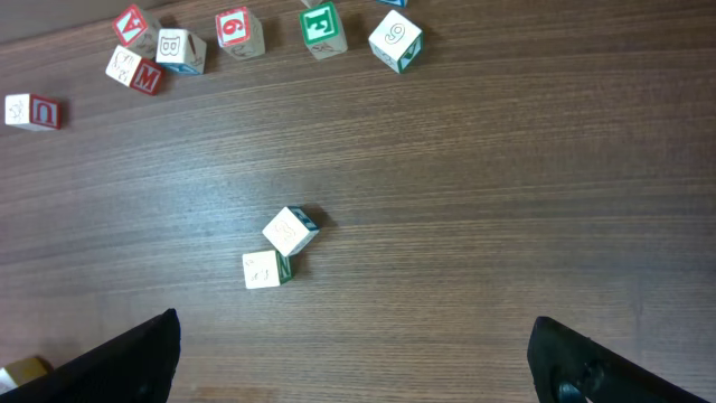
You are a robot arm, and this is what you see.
> If every pixel's x is replaced by image width minus x, does the lettered cube @ x=30, y=110 then sit to the left or right of the green-and-white cube @ x=266, y=266?
Right
> From the camera's view, is the claim 'the green-and-white cube @ x=266, y=266 is not right of the lettered cube @ x=30, y=110' mistaken?
Yes
> If you scatter-plot the objects' pixel coordinates on matplotlib's default y-up axes without inverting them, which of the pale cube @ x=182, y=46 or the green-and-white cube @ x=266, y=266 is plotted higher?
The green-and-white cube
